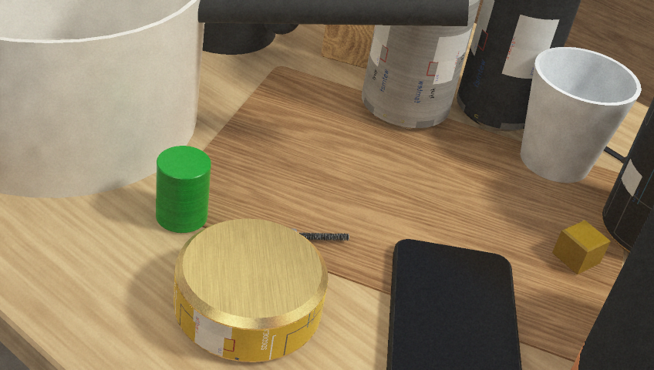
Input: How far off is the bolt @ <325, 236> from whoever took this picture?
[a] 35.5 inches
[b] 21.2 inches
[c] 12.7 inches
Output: b
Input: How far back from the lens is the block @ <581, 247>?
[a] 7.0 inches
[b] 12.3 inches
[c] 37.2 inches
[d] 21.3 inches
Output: d
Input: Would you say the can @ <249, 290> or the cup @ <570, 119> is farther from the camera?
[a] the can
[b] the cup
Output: b
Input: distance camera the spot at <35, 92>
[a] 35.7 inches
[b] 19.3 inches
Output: b
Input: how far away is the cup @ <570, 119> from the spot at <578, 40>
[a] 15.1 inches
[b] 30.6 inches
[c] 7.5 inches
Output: a
